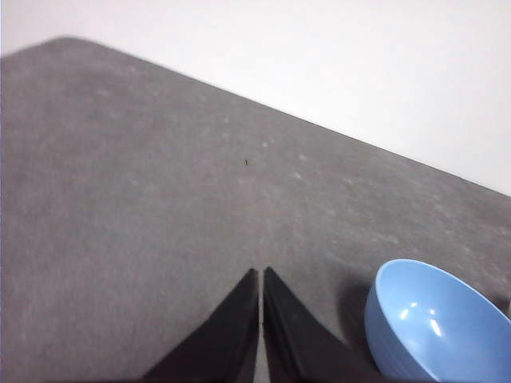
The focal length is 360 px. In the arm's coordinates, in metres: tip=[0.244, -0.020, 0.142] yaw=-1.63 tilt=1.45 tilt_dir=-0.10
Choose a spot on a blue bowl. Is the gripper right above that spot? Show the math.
Blue bowl: pixel (433, 330)
Where the gripper would land: below the image
Gap right in the image ≈ 0.200 m
Gap up in the image ≈ 0.129 m
Image right, in the arm's axes = (cos(yaw), sin(yaw)) = (cos(-1.63), sin(-1.63)) = (-0.059, -0.998)
Image up, in the arm's axes = (-sin(yaw), cos(yaw)) = (0.998, -0.059)
Move = gap right × image right + gap up × image up = 0.200 × (-0.059, -0.998) + 0.129 × (0.998, -0.059) = (0.117, -0.207) m
Target = tip + move = (0.244, -0.020) + (0.117, -0.207) = (0.361, -0.227) m
Distance to move = √(0.117² + (-0.207)²) = 0.238 m
Lined up (within 0.02 m)? 0.238 ≥ 0.02, so no
